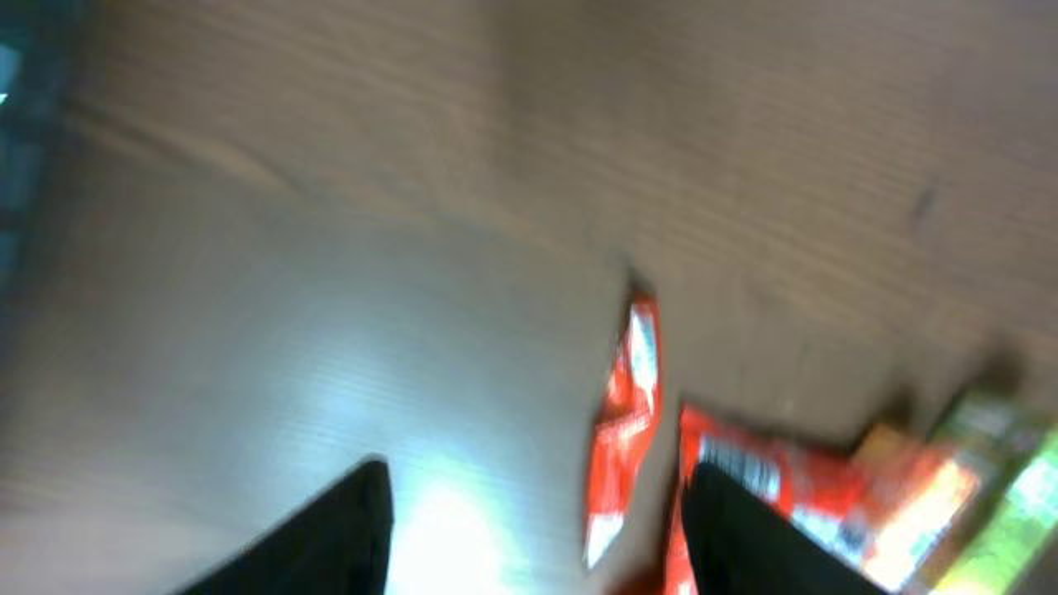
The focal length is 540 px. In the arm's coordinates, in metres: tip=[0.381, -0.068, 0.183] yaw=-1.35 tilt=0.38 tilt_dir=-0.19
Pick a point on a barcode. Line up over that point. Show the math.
Barcode: pixel (754, 471)
Spot straight below the gripper: (474, 324)
Gap right in the image ≈ 0.146 m
Gap up in the image ≈ -0.078 m
Image right, in the arm's axes = (cos(yaw), sin(yaw)) = (cos(-1.35), sin(-1.35)) = (0.219, -0.976)
Image up, in the arm's axes = (-sin(yaw), cos(yaw)) = (0.976, 0.219)
Move = gap right × image right + gap up × image up = 0.146 × (0.219, -0.976) + (-0.078) × (0.976, 0.219) = (-0.044, -0.160) m
Target = tip + move = (0.381, -0.068) + (-0.044, -0.160) = (0.337, -0.228) m
Length of the move = √((-0.044)² + (-0.160)²) = 0.166 m
Lined up to begin with (within 0.02 m)? 0.166 ≥ 0.02, so no
